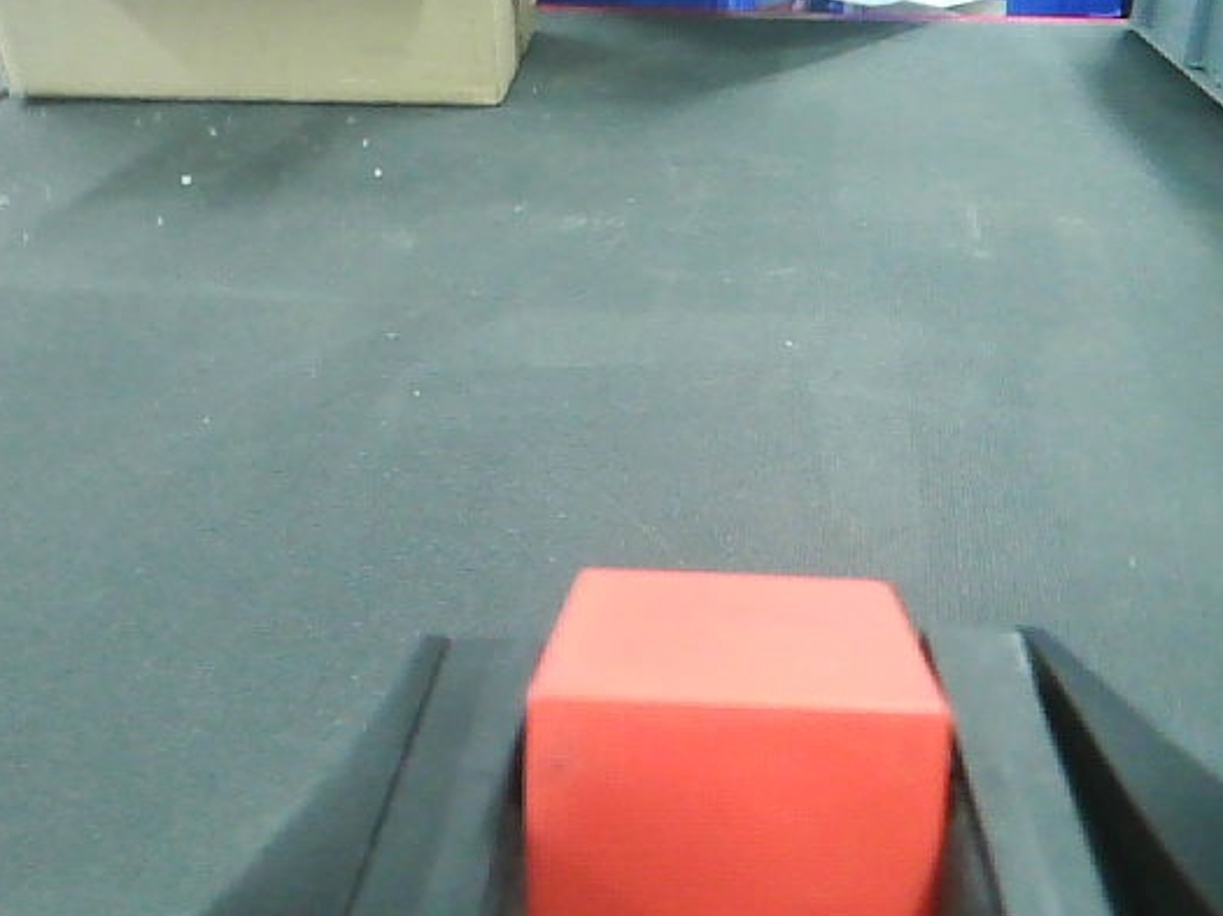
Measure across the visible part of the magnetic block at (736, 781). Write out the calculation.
Real size ≈ 3.2 cm
Edges: (525, 781), (951, 781)
Size in the image = 951 - 525 = 426 px
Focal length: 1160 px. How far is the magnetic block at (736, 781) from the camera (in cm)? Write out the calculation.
Distance = focal length · real size / size in the image = 1160 · 3.2 / 426 = 8.7 cm
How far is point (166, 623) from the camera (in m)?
0.476
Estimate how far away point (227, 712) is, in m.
0.434
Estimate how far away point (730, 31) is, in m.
1.191
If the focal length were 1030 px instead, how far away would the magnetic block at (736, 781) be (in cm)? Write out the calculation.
Distance = focal length · real size / size in the image = 1030 · 3.2 / 426 = 7.7 cm
